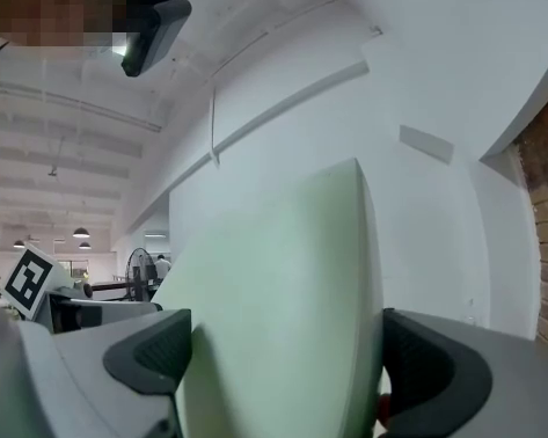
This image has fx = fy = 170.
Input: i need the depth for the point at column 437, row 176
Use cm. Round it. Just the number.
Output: 56
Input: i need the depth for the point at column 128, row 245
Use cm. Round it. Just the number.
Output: 383
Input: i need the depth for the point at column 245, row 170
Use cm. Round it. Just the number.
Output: 126
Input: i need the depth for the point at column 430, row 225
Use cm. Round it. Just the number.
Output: 56
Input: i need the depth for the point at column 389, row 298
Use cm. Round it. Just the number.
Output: 61
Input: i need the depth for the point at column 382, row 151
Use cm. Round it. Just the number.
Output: 71
